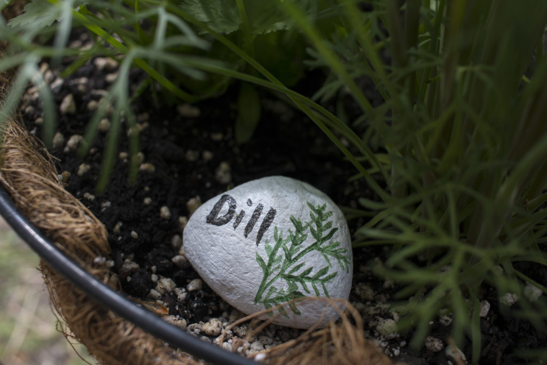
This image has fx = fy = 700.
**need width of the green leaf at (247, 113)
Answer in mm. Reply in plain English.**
Something like 12 millimeters.

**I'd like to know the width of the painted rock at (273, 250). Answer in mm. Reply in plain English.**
Best guess: 71 millimeters.

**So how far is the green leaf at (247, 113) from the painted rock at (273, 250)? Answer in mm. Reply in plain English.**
It's about 100 millimeters.

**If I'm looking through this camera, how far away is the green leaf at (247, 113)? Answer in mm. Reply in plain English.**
About 365 millimeters.

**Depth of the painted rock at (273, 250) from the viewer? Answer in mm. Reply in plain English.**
I'd estimate 289 millimeters.

